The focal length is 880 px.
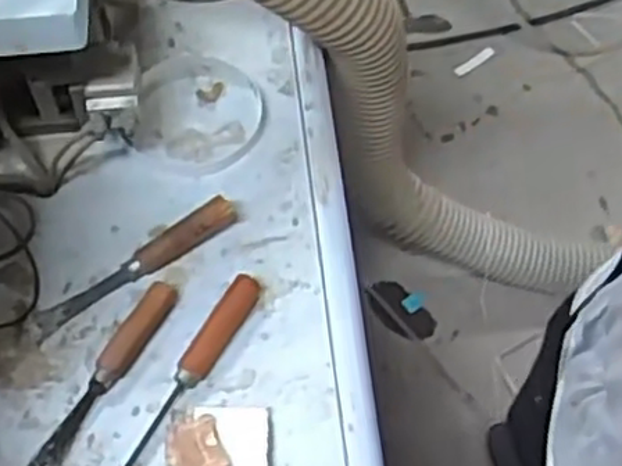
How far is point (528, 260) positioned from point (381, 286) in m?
0.264

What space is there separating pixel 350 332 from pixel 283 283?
89 millimetres

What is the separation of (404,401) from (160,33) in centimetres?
72.3

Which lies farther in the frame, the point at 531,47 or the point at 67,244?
the point at 531,47

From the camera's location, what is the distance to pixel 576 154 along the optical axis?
174.2 cm

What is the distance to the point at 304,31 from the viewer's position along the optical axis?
43.40 inches

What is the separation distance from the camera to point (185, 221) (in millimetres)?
963

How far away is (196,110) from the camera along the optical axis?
1.080m

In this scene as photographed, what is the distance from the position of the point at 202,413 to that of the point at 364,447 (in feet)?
0.539

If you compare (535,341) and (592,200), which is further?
(592,200)

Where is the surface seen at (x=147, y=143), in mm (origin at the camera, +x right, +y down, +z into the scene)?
(-193, -106, 1042)

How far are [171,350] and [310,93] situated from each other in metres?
0.369

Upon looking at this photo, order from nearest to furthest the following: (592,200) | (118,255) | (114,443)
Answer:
1. (114,443)
2. (118,255)
3. (592,200)

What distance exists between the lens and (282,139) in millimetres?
1045

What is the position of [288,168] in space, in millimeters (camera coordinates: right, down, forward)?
(-27, -75, 1028)

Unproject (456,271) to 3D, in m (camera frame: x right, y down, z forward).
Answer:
(0.267, 0.070, 1.623)

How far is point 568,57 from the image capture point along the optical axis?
1.861 metres

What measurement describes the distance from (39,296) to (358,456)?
380mm

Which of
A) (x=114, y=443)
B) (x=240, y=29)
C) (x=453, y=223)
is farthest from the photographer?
(x=453, y=223)

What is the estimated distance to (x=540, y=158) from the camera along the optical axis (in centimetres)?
173.9

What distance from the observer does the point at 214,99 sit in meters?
1.092

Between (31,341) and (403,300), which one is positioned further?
(403,300)

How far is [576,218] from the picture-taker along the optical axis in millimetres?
1670
